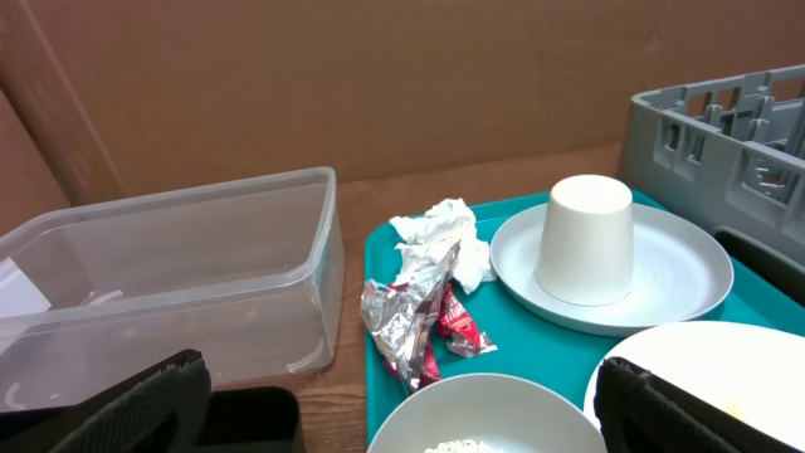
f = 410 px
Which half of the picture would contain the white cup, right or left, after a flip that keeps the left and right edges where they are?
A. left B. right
B

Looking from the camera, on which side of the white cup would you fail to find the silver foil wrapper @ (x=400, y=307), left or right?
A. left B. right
B

